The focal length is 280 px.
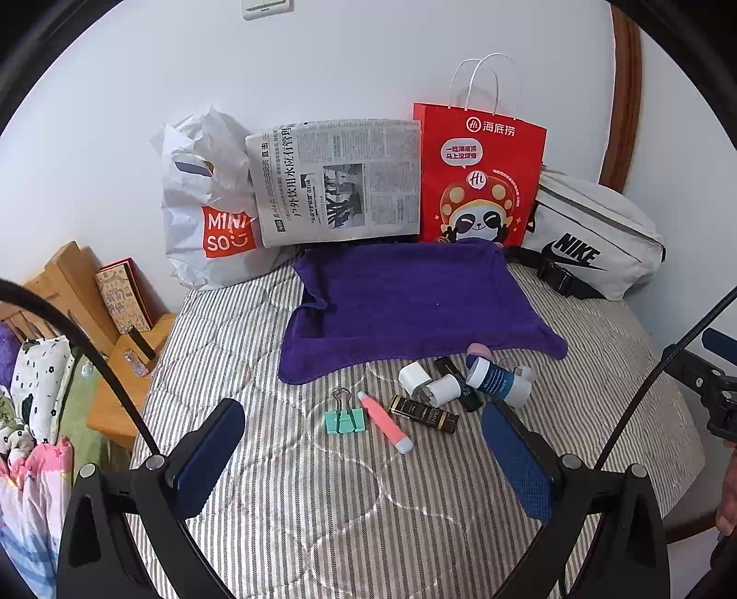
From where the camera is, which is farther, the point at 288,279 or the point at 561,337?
the point at 288,279

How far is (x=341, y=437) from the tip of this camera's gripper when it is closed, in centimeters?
18.4

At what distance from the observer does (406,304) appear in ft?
1.372

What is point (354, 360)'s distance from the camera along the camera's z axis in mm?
348

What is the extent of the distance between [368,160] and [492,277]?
28.5cm

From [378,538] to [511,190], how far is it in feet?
1.789

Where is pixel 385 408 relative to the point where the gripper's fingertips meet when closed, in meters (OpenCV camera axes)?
(0.026, 0.066, 0.180)

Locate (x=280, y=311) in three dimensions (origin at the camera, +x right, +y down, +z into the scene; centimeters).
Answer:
(-12.7, -1.2, 42.6)

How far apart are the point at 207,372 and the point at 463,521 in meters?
0.364

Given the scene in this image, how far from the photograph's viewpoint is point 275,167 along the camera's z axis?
375mm

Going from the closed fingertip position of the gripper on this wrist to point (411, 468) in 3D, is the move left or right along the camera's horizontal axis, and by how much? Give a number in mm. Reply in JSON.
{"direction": "right", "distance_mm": 50}

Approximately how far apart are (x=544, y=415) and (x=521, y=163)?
1.328 feet

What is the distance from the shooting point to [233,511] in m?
0.222

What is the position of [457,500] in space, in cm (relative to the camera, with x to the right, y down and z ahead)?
(9.4, 18.0, 22.9)

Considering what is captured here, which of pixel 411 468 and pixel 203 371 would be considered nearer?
pixel 411 468

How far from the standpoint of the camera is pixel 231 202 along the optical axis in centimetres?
33.2

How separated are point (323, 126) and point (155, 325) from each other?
26.88 inches

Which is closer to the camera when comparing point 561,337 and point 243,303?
point 561,337

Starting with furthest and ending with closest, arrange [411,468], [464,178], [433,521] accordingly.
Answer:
[464,178] > [411,468] > [433,521]

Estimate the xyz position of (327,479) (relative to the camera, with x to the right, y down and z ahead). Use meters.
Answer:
(-0.036, 0.162, 0.252)

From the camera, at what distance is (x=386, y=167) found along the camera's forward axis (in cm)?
39.5

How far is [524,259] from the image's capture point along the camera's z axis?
0.487 meters

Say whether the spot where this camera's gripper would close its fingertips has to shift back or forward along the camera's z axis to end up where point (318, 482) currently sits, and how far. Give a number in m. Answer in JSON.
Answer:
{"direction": "forward", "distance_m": 0.119}

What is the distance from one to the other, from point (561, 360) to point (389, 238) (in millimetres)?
346

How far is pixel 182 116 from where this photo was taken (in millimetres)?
354

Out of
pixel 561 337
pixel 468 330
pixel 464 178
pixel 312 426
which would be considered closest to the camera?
pixel 312 426

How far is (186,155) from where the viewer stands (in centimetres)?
26.0
